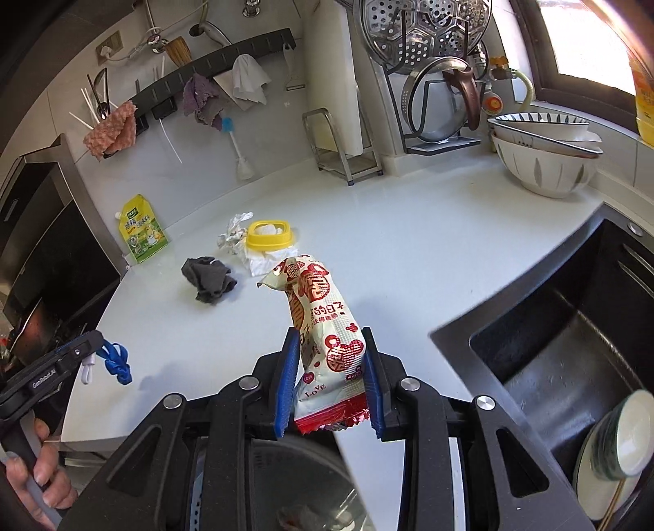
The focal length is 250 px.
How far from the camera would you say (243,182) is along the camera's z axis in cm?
62.6

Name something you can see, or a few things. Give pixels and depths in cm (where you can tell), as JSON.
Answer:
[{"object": "black sink", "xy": [572, 347]}, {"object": "red-and-white snack wrapper", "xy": [323, 323], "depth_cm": 10.9}]

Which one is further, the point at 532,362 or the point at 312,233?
the point at 312,233

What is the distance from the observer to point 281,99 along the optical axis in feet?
1.698

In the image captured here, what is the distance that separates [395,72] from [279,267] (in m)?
0.442

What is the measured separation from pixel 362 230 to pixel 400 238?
0.060m

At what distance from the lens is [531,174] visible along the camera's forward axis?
252 millimetres

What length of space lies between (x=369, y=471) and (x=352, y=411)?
0.069 meters

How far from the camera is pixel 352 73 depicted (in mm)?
314

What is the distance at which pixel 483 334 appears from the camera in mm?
171

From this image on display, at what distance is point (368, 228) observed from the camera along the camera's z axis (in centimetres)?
33.7

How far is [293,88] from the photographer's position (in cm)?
49.4

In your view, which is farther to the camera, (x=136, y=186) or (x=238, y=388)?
(x=136, y=186)

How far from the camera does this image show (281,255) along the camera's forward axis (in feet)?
1.095

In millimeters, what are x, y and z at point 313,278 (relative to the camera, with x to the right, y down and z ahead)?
(-8, 0, 129)

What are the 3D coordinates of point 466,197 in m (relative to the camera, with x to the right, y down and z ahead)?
(0.212, -0.124, 0.331)

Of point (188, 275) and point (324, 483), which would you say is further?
point (188, 275)

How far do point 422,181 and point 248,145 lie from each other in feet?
1.469
